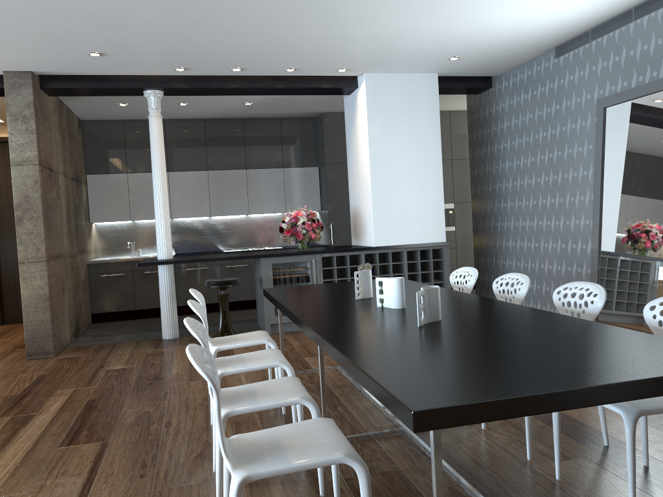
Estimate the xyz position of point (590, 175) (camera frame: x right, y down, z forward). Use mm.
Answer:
(2598, -730, 5753)

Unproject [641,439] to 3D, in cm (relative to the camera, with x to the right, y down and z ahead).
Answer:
(147, 90, 272)

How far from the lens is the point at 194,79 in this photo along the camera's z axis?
6.61m

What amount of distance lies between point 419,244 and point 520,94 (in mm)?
2154

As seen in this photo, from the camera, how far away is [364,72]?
679cm

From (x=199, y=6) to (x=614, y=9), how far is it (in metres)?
3.61

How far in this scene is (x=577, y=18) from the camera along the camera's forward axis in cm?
529

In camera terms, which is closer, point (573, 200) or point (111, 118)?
point (573, 200)

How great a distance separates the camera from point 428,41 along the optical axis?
573 centimetres

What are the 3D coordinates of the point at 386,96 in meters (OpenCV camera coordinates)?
(0.65, -1.82, 6.85)

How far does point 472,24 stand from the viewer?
17.3 feet

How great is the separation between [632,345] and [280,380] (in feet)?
5.38

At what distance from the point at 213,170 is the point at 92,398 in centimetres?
520

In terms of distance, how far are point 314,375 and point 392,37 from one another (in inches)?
128

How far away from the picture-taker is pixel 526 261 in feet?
22.9

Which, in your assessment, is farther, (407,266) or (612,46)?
(407,266)

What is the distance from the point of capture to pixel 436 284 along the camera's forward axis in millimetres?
7437

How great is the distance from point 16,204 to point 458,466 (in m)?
5.21

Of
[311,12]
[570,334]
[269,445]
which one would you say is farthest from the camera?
[311,12]

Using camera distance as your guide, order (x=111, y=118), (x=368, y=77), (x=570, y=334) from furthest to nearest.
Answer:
1. (x=111, y=118)
2. (x=368, y=77)
3. (x=570, y=334)

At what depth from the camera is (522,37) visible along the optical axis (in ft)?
19.0

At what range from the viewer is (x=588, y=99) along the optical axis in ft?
18.8

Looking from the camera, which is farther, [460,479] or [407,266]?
[407,266]
